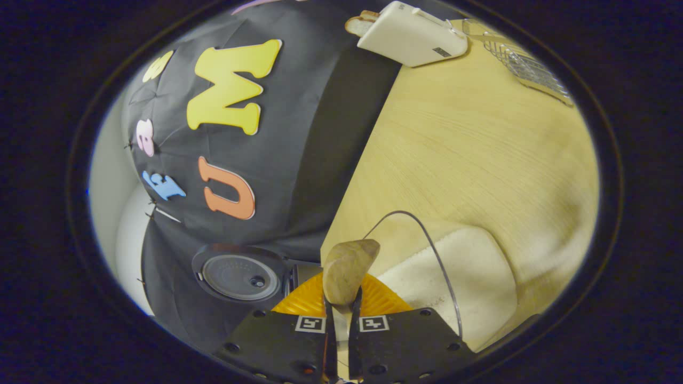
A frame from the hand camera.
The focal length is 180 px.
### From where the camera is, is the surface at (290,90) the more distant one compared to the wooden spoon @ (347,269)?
Yes.

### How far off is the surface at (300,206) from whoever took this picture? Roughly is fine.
74 cm.

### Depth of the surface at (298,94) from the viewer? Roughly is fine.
38 cm.

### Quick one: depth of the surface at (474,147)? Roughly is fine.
18 cm.

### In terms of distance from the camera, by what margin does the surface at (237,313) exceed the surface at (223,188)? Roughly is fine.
25 cm.

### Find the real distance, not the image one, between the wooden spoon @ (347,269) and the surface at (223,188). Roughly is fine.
72 cm.

